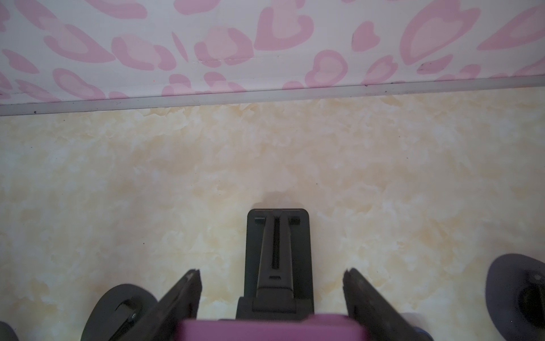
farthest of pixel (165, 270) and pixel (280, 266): pixel (165, 270)
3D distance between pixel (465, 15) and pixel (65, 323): 53 cm
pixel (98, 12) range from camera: 20 cm
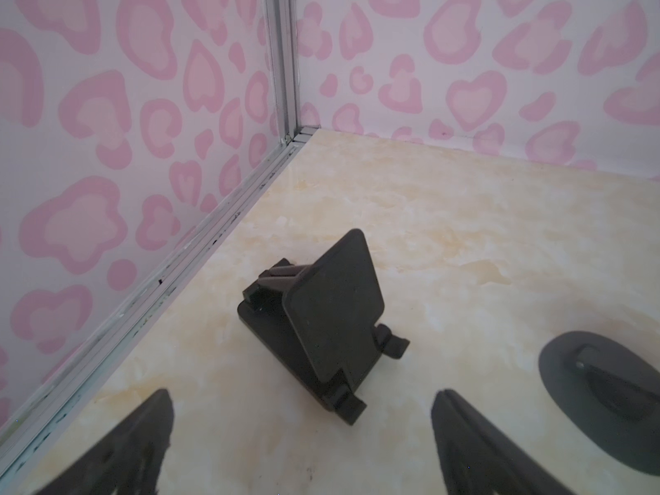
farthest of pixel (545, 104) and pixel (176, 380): pixel (545, 104)
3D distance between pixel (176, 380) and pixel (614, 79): 56 cm
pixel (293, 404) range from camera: 20 cm
